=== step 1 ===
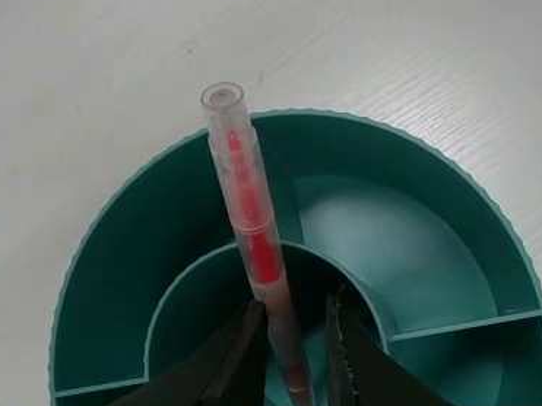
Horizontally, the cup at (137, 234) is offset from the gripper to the left.
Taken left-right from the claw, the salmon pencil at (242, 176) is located 10 millimeters left.
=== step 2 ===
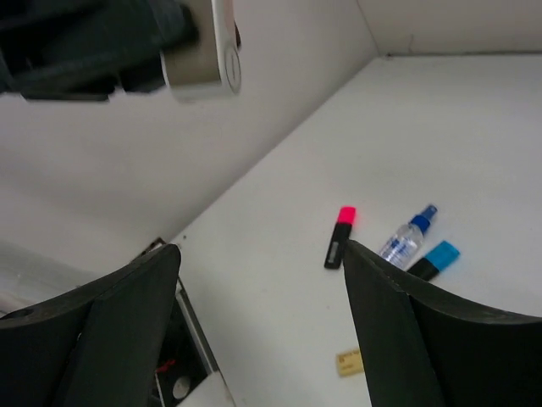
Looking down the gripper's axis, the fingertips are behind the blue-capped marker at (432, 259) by 118 millimeters.
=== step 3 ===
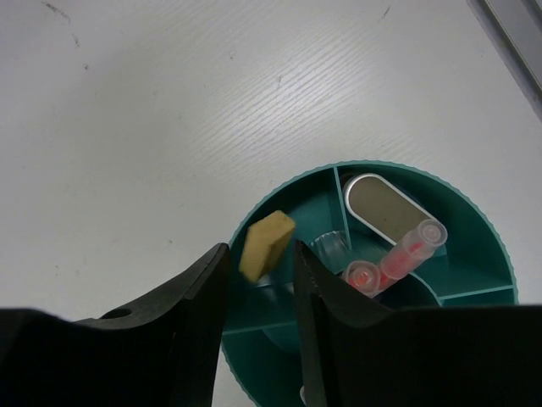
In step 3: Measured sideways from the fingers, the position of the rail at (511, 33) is 191 millimeters right.
